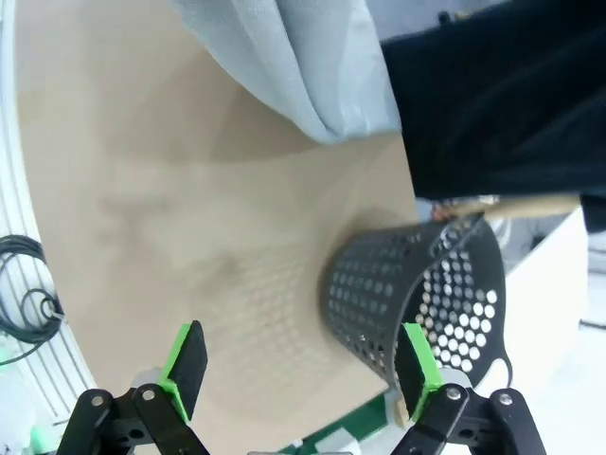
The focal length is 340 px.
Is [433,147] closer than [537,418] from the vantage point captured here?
Yes

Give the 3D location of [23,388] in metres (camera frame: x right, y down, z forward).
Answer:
(-0.479, 0.256, 0.404)

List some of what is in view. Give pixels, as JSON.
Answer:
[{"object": "basket", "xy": [417, 284]}]

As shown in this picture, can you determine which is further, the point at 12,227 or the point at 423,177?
the point at 423,177

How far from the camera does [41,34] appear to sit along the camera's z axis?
0.298 m

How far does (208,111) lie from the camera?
422mm

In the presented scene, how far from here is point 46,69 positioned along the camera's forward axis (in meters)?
0.313

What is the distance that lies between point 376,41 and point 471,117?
22.0 centimetres

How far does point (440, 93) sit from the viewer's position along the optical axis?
51.4 centimetres

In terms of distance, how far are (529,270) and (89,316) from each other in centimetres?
107.2

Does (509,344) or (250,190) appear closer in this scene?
(250,190)

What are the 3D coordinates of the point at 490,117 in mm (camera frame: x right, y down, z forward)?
(292, -189, 455)

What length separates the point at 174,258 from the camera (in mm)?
417

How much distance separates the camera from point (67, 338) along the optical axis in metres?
0.455

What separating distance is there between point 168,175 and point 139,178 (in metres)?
0.037

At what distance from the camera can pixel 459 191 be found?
615 mm

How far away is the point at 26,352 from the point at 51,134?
36.3 centimetres

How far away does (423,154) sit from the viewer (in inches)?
23.75
